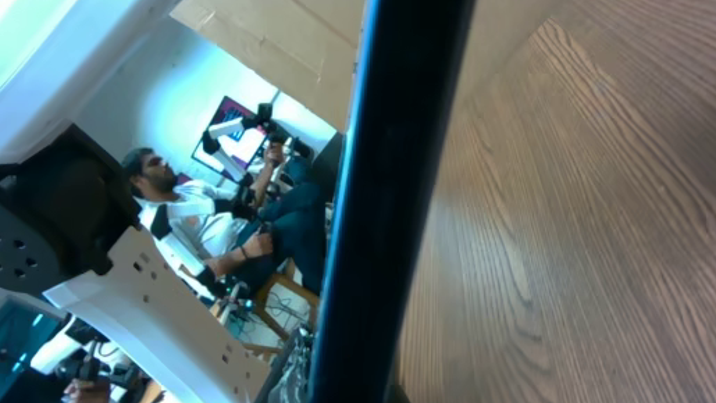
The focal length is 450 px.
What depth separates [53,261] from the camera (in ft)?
0.864

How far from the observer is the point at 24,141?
0.241 metres

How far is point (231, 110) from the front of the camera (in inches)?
140.56

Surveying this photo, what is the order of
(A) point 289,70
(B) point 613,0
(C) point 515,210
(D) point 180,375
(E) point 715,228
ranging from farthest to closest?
(A) point 289,70
(B) point 613,0
(C) point 515,210
(D) point 180,375
(E) point 715,228

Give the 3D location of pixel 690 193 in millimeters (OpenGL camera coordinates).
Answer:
(242, 6, -332)

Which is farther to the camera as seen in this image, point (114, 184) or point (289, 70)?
point (289, 70)

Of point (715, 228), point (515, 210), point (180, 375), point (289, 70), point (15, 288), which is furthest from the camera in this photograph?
point (289, 70)

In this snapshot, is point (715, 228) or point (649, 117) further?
point (649, 117)

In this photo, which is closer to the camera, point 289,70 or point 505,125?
point 505,125

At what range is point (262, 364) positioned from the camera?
41.4 centimetres

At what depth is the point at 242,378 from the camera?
1.244 feet

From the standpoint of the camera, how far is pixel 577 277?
0.377 metres

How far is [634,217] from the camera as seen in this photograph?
0.361 metres

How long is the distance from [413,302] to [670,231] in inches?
12.11

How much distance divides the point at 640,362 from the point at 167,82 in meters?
3.774

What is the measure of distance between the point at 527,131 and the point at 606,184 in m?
0.177

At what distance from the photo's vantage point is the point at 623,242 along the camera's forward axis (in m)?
0.357

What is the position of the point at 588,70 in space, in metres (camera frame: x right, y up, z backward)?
(0.269, 0.154, -0.526)

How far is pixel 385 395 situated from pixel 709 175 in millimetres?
366

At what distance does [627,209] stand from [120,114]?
3.950 m

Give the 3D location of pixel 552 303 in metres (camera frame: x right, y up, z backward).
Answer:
(0.163, -0.086, -0.385)

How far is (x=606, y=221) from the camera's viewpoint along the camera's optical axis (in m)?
0.383

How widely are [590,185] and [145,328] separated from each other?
0.396 metres
